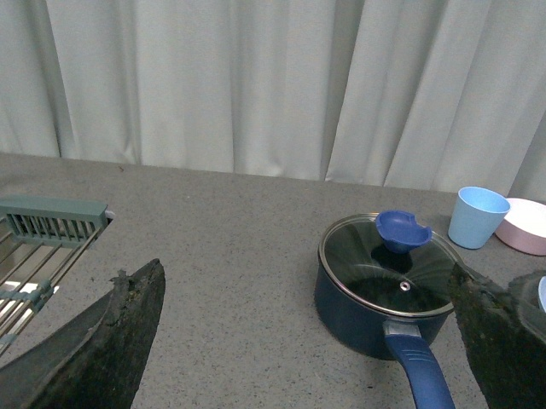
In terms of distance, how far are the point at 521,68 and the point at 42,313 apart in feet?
2.697

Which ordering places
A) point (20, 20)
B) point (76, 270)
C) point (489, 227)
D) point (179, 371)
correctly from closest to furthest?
point (179, 371)
point (76, 270)
point (489, 227)
point (20, 20)

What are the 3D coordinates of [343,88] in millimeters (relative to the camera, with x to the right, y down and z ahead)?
(130, -224, 625)

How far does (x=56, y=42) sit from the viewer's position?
0.601 meters

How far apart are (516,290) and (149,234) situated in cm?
56.2

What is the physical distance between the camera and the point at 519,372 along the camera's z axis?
74 millimetres

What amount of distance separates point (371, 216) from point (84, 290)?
0.396 m

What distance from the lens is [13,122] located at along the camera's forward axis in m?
0.712

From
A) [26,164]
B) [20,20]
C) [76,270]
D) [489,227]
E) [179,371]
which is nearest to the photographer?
[179,371]

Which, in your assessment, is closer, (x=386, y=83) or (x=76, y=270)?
(x=76, y=270)

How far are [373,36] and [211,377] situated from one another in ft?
1.806

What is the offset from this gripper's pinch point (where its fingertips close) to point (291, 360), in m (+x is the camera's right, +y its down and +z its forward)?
(0.011, 0.149, 0.275)

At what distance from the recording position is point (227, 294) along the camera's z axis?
451 mm

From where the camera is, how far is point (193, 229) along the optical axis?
566mm

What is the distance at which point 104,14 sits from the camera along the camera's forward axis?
58.9 centimetres

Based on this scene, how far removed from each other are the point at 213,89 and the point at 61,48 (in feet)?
0.915

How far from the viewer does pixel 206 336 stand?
0.394 metres

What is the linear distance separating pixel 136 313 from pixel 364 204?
0.622 meters

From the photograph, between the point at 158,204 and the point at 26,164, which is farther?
the point at 26,164

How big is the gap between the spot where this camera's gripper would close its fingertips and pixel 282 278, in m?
0.387

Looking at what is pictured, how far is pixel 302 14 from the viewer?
1.817 feet

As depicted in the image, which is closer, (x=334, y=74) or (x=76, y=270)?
(x=76, y=270)

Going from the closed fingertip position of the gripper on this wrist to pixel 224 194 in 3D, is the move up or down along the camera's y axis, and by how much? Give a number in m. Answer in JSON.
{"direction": "up", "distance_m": 0.048}

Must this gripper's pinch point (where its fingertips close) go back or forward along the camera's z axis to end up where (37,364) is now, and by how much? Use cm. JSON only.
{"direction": "back", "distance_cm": 4.1}

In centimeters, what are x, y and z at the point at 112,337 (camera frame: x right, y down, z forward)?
(-3.4, 2.7, 7.1)

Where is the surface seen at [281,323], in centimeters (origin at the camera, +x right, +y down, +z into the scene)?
(1.1, 13.9, 41.6)

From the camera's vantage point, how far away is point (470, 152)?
2.207ft
